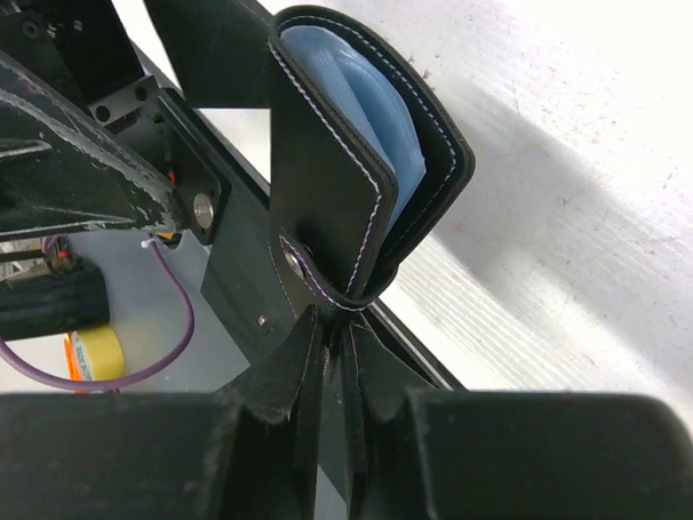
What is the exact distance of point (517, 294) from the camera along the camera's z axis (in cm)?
20.5

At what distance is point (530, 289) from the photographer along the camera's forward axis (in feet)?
0.658

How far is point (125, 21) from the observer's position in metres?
0.430

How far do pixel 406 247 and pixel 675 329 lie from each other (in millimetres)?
114

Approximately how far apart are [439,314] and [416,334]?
21mm

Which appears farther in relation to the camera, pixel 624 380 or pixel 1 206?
pixel 624 380

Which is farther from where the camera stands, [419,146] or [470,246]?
[470,246]

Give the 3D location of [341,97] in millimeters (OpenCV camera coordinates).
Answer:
(-1, -43, 119)

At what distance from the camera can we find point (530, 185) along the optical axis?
19.1cm

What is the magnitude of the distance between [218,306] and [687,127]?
0.354 meters

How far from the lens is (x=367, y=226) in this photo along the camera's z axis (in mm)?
104

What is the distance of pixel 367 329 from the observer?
0.388 ft

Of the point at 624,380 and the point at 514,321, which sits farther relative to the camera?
the point at 514,321

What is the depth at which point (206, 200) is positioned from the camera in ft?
1.209

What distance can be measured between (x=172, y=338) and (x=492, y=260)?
1.320ft

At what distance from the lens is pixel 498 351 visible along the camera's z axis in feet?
0.717

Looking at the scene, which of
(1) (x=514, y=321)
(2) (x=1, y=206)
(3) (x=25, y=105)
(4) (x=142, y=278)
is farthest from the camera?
(4) (x=142, y=278)

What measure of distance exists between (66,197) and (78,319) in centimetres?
59.7

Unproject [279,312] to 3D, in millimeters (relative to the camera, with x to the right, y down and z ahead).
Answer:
(-50, 40, 340)

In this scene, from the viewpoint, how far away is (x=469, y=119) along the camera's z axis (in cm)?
20.4

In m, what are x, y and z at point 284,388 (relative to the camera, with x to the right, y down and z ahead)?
(-0.011, 0.023, 0.079)

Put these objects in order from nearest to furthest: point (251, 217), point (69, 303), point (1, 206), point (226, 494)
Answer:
point (226, 494) → point (1, 206) → point (251, 217) → point (69, 303)
